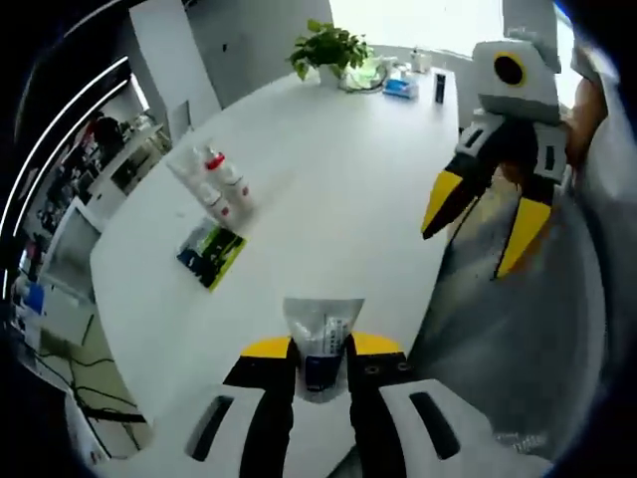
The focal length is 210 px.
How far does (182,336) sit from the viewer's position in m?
0.29

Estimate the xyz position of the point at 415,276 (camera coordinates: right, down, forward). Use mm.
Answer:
(138, 55, 290)

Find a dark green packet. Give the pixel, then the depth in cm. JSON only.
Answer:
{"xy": [210, 253], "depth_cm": 37.2}

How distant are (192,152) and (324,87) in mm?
853

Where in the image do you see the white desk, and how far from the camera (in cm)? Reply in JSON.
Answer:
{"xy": [338, 189], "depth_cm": 41.0}

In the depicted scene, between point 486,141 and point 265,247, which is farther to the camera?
point 265,247

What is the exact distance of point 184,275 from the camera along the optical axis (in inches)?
14.13

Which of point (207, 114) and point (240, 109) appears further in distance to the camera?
point (207, 114)

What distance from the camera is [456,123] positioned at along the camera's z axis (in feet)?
1.70

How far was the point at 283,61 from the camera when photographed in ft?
6.41

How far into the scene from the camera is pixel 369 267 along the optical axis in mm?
311

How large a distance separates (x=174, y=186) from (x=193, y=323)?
495 millimetres

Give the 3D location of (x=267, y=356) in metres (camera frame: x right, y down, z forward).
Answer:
(-0.025, 0.054, 0.085)

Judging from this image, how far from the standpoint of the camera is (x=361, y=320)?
27.0 centimetres

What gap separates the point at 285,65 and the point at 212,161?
8.822 feet

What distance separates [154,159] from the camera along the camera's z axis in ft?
8.83

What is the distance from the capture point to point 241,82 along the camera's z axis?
231.1cm

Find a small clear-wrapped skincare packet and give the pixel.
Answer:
[322,339]

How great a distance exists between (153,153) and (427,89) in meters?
4.10

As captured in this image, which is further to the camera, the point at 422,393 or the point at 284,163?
the point at 284,163
